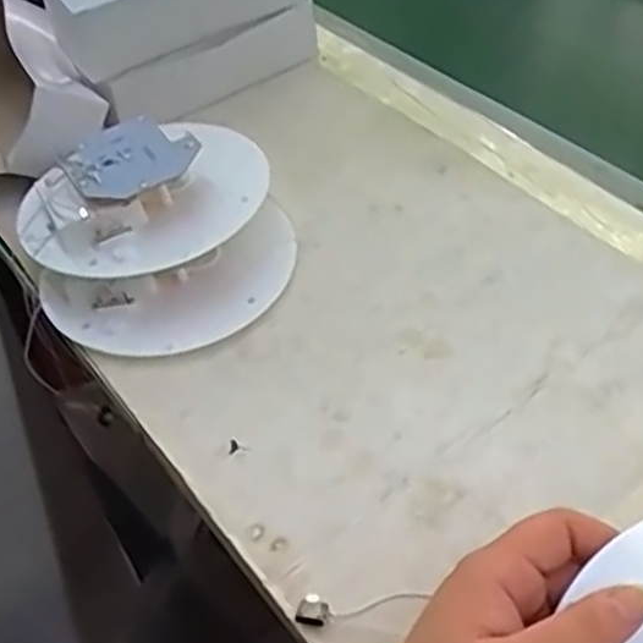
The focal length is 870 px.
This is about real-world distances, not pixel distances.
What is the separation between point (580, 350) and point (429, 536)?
133mm

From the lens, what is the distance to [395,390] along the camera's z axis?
0.455 metres

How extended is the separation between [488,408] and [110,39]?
33.5 centimetres

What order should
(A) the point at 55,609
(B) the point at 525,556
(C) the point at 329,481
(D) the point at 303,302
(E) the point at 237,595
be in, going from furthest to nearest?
(A) the point at 55,609, (E) the point at 237,595, (D) the point at 303,302, (C) the point at 329,481, (B) the point at 525,556

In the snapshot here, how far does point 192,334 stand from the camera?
1.598 feet

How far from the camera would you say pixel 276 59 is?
25.31 inches

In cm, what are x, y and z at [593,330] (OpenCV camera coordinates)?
(14.4, 0.5, 46.1)

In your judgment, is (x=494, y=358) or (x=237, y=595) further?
(x=237, y=595)

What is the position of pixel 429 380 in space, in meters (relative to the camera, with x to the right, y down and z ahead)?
(0.057, 0.031, 0.457)

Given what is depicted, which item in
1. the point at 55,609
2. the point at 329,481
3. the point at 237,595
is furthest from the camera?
the point at 55,609

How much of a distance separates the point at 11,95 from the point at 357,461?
0.459 meters

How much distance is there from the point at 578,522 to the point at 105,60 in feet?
1.382

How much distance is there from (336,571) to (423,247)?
0.213m

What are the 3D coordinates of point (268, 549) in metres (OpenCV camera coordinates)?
(-0.024, 0.103, 0.399)

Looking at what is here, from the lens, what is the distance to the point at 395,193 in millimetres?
555

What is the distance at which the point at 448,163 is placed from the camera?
57.1cm

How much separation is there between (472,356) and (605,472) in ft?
0.301

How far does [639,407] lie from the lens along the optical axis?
43.0cm

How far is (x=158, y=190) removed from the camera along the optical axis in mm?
494

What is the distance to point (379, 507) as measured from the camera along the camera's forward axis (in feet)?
1.338

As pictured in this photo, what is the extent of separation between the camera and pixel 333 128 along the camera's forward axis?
1.980 feet

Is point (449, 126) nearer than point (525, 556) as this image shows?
No
